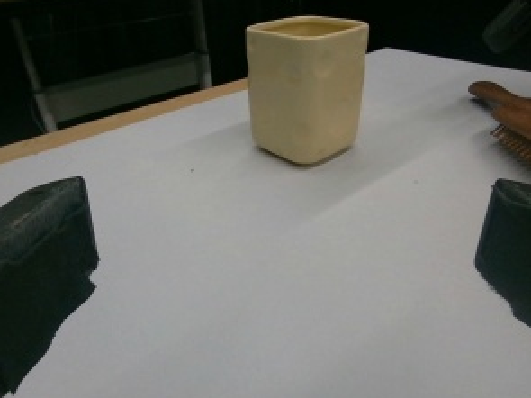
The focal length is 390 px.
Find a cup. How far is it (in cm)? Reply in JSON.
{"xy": [305, 49], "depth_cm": 28.8}
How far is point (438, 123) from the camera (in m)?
0.421
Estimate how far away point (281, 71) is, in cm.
30.8
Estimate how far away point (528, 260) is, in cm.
7.5
